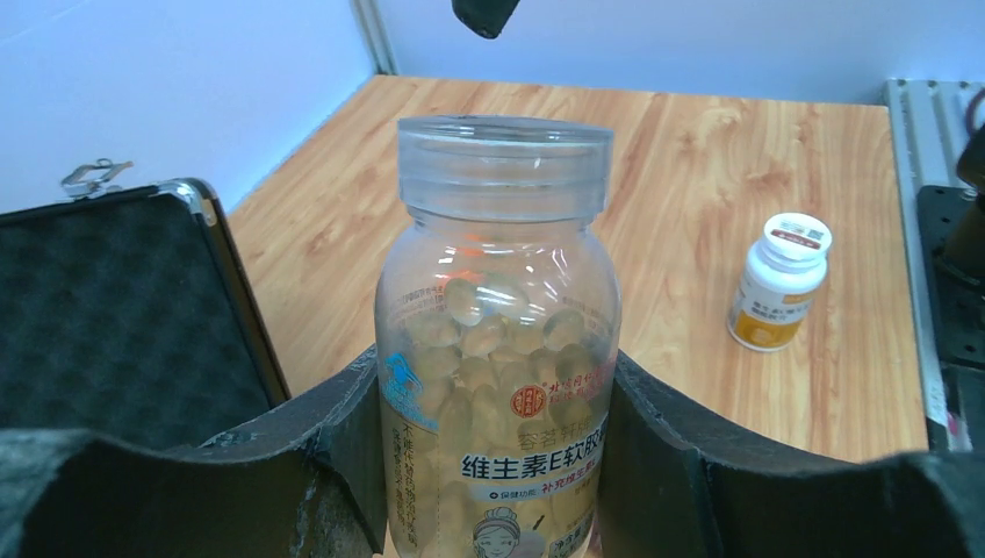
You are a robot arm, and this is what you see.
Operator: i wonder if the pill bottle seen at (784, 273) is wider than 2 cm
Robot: yes
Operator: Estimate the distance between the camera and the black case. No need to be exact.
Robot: about 31 cm
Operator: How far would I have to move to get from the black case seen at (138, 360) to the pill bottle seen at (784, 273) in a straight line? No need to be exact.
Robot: about 42 cm
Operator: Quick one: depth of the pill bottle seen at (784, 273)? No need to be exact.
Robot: about 33 cm
